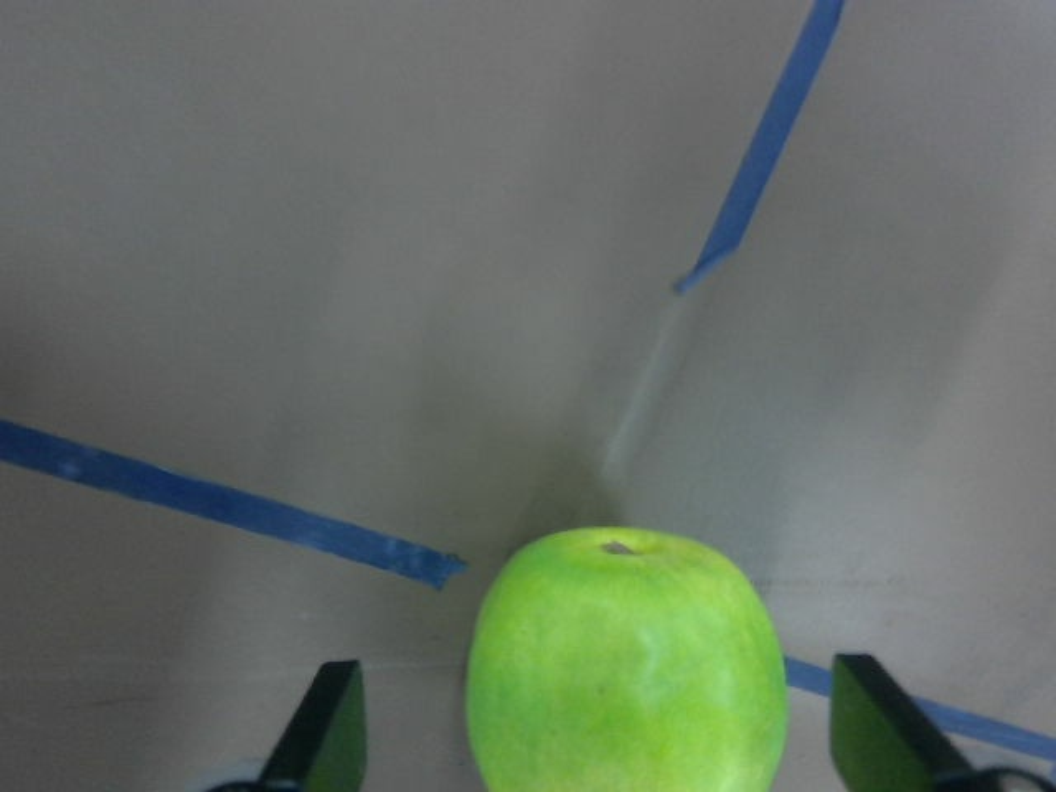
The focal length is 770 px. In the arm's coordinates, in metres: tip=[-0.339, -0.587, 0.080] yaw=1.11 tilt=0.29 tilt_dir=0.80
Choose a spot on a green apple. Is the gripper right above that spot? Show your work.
Green apple: at (629, 667)
Where the gripper would land: (570, 639)
Error right in the picture: about 0.012 m
Error up in the picture: about -0.004 m
Picture right, in the arm's axes = (cos(yaw), sin(yaw)) = (cos(1.11), sin(1.11)) = (0.445, 0.896)
Picture up, in the arm's axes = (-sin(yaw), cos(yaw)) = (-0.896, 0.445)
Move = error right * picture right + error up * picture up = 0.012 * (0.445, 0.896) + (-0.004) * (-0.896, 0.445) = (0.009, 0.009) m
Target = tip + move = (-0.339, -0.587) + (0.009, 0.009) = (-0.330, -0.578) m
Distance to move = sqrt(0.009^2 + 0.009^2) = 0.013 m
Lined up (within 0.02 m)? 0.013 < 0.02, so yes
